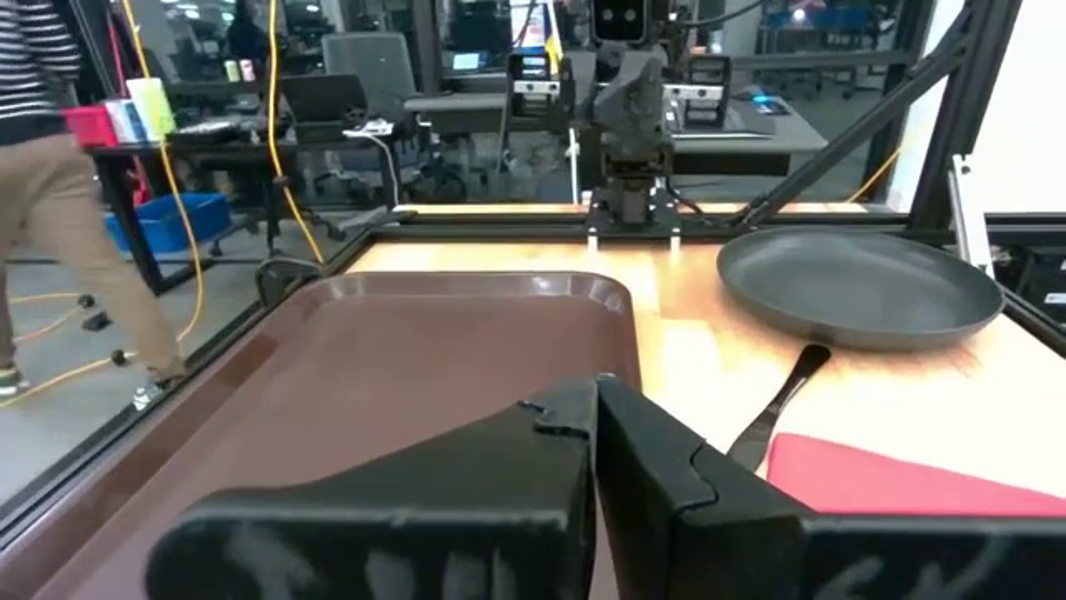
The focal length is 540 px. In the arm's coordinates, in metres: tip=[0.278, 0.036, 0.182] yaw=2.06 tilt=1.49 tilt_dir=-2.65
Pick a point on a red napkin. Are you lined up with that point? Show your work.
Red napkin: at (845, 480)
Where the gripper would land if lowered vertically: below the picture
Offset right in the picture ≈ 0.173 m
Offset up in the picture ≈ 0.162 m
Picture right, in the arm's axes = (cos(yaw), sin(yaw)) = (cos(2.06), sin(2.06)) = (-0.470, 0.883)
Picture up, in the arm's axes = (-sin(yaw), cos(yaw)) = (-0.883, -0.470)
Move = offset right × picture right + offset up × picture up = 0.173 × (-0.470, 0.883) + 0.162 × (-0.883, -0.470) = (-0.224, 0.077) m
Target = tip + move = (0.278, 0.036) + (-0.224, 0.077) = (0.054, 0.113) m
Length of the move = √((-0.224)² + 0.077²) = 0.237 m
Lined up (within 0.02 m)? 0.237 ≥ 0.02, so no
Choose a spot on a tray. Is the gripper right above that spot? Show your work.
Tray: at (390, 355)
Where the gripper would land if lowered vertically: below the picture
Offset right in the picture ≈ -0.153 m
Offset up in the picture ≈ 0.345 m
Picture right, in the arm's axes = (cos(yaw), sin(yaw)) = (cos(2.06), sin(2.06)) = (-0.470, 0.883)
Picture up, in the arm's axes = (-sin(yaw), cos(yaw)) = (-0.883, -0.470)
Move = offset right × picture right + offset up × picture up = -0.153 × (-0.470, 0.883) + 0.345 × (-0.883, -0.470) = (-0.233, -0.297) m
Target = tip + move = (0.278, 0.036) + (-0.233, -0.297) = (0.045, -0.261) m
Length of the move = √((-0.233)² + (-0.297)²) = 0.377 m
Lined up (within 0.02 m)? 0.377 ≥ 0.02, so no
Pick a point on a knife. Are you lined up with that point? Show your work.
Knife: at (750, 447)
Where the gripper would land if lowered vertically: below the picture
Offset right in the picture ≈ 0.132 m
Offset up in the picture ≈ 0.206 m
Picture right, in the arm's axes = (cos(yaw), sin(yaw)) = (cos(2.06), sin(2.06)) = (-0.470, 0.883)
Picture up, in the arm's axes = (-sin(yaw), cos(yaw)) = (-0.883, -0.470)
Move = offset right × picture right + offset up × picture up = 0.132 × (-0.470, 0.883) + 0.206 × (-0.883, -0.470) = (-0.244, 0.020) m
Target = tip + move = (0.278, 0.036) + (-0.244, 0.020) = (0.034, 0.056) m
Length of the move = √((-0.244)² + 0.020²) = 0.245 m
Lined up (within 0.02 m)? 0.245 ≥ 0.02, so no
